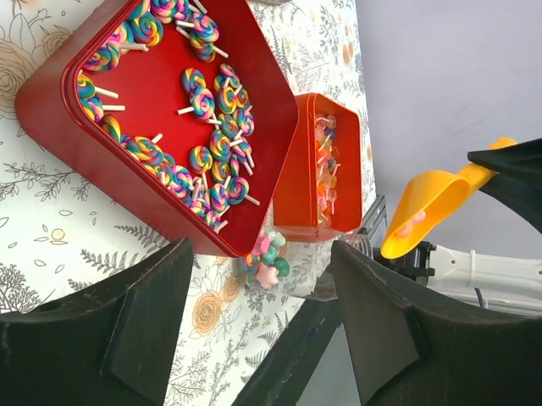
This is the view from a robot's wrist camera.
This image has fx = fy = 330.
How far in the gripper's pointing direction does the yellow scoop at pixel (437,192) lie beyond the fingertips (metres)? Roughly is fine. Roughly 0.12 metres ahead of the tips.
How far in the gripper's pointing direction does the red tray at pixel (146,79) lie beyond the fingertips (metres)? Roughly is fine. Roughly 0.16 metres ahead of the tips.
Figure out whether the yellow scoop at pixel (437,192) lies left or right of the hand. For the yellow scoop at pixel (437,192), it's right.
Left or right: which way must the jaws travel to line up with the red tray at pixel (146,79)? Left, judging by the image.
